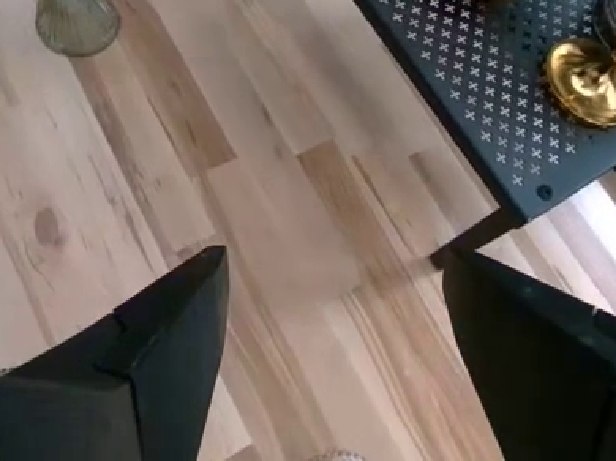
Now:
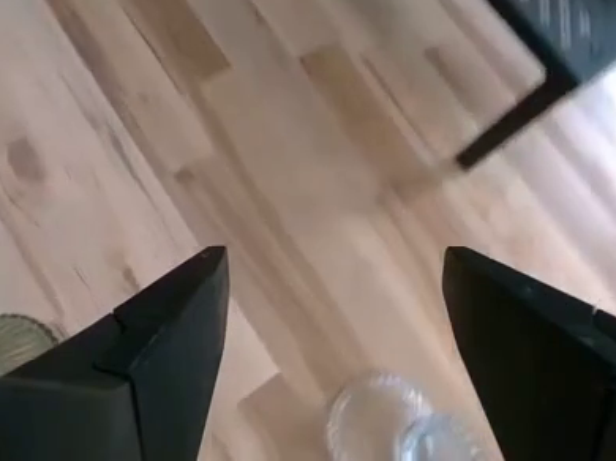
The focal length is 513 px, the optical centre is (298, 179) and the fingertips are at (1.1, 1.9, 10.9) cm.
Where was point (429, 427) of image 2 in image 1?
out of view
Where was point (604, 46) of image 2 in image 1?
[553, 186]
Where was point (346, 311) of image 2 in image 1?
[318, 392]
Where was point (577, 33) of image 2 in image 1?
[528, 173]
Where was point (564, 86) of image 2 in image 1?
[516, 218]
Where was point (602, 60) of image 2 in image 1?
[554, 197]
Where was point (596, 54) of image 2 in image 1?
[545, 193]
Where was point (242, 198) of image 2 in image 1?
[235, 279]
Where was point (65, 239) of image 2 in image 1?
[75, 303]
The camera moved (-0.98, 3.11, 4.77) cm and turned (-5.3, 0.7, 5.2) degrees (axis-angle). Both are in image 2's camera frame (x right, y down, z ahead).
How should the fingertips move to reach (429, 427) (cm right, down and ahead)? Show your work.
Same point in image 1: out of view, so can't triangulate
Depth: about 24.0 cm
Right of the camera = (x - centre x) * depth / focal length = (429 - 298) * 24.0 / 513 = 6.1 cm
Down from the camera = (y - centre y) * depth / focal length = (427 - 179) * 24.0 / 513 = 11.6 cm
From the fingertips = (right, down, depth) - fingertips = (6.1, 11.6, 24.0) - (1.1, 1.9, 10.9) = (5.0, 9.7, 13.1) cm
Between the fingers? no
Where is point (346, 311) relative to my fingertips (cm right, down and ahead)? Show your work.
Same point in image 1: (318, 392)
Lens distortion: small
Without the rotation = (318, 392) rotated by (5.3, -0.7, -5.2) degrees = (328, 336)
Disparity in y = 336 - 311 = 25 px
Pixels from centre = 336 - 179 = 157 px
Depth = (focal length * move down - pixels from centre * move ahead) / disparity = (513 * 3.11 - 157 * 4.77) / 25 = (1595.43 - 748.89) / 25 = 846.54 / 25 = 33.9 cm
Right of the camera = (x - centre x) * depth / focal length = (346 - 298) * 33.9 / 513 = 3.2 cm
Down from the camera = (y - centre y) * depth / focal length = (311 - 179) * 33.9 / 513 = 8.7 cm
From the fingertips = (right, down, depth) - fingertips = (3.2, 8.7, 33.9) - (1.1, 1.9, 10.9) = (2.1, 6.8, 23.0) cm
Between the fingers? no
